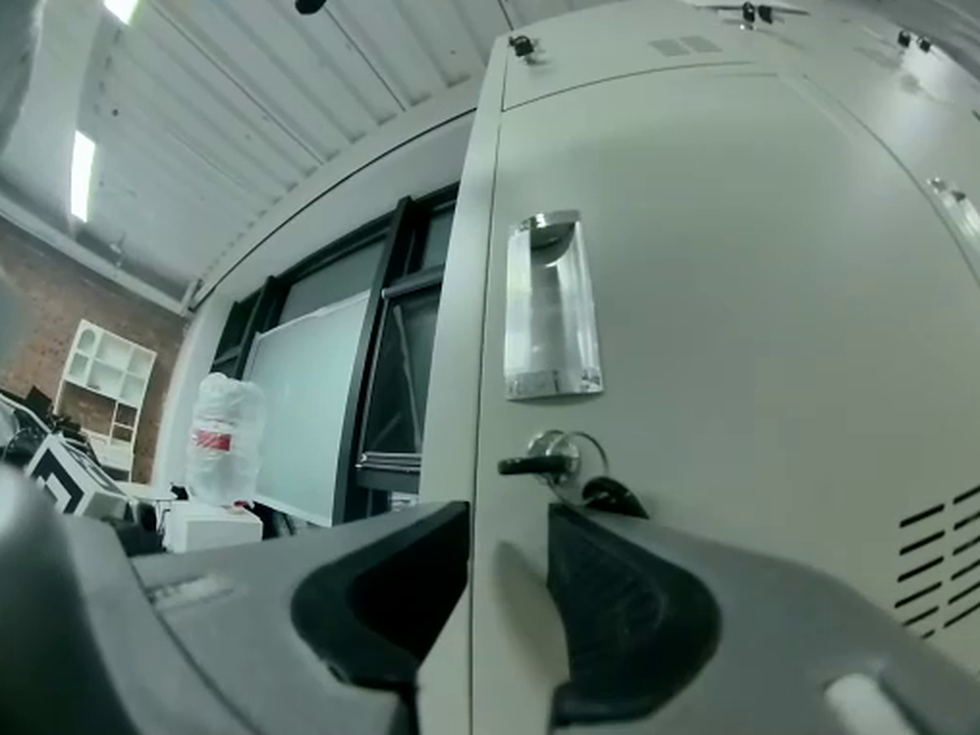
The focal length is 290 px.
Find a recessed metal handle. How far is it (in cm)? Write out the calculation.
Position in the image: (546, 309)
Opposite edges: (505, 309), (592, 302)
Size in pixels = sqrt((592 - 505)^2 + (309 - 302)^2) = 87 px
Physical size: about 4.2 cm
Depth = focal length * physical size / size in pixels = 290 * 4.2 / 87 = 14.0 cm
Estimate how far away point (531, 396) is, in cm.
12.1
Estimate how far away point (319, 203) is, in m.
1.632
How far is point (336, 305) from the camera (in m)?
1.644
